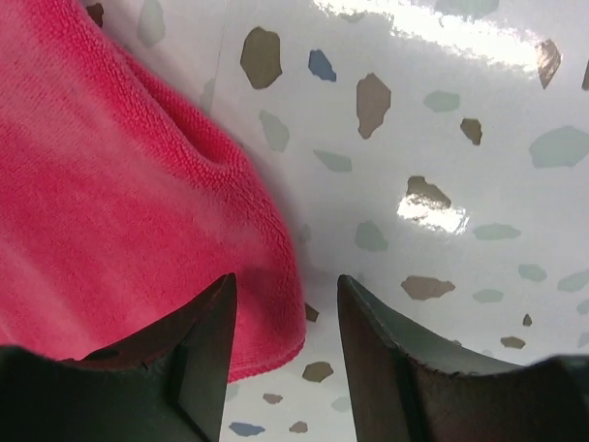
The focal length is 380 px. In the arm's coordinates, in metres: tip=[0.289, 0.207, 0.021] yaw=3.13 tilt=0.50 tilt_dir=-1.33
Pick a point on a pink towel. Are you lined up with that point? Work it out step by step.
Pink towel: pixel (114, 203)
Spot straight below the gripper: (287, 279)
Gap right in the picture: about -0.069 m
Gap up in the picture: about 0.028 m
Picture right, in the arm's axes = (cos(yaw), sin(yaw)) = (cos(3.13), sin(3.13)) = (-1.000, 0.012)
Picture up, in the arm's axes = (-sin(yaw), cos(yaw)) = (-0.012, -1.000)
Move = gap right * picture right + gap up * picture up = -0.069 * (-1.000, 0.012) + 0.028 * (-0.012, -1.000) = (0.069, -0.029) m
New position = tip + move = (0.289, 0.207) + (0.069, -0.029) = (0.358, 0.178) m
Distance to move = sqrt(0.069^2 + (-0.029)^2) = 0.075 m
Lined up (within 0.02 m)? 0.075 >= 0.02, so no
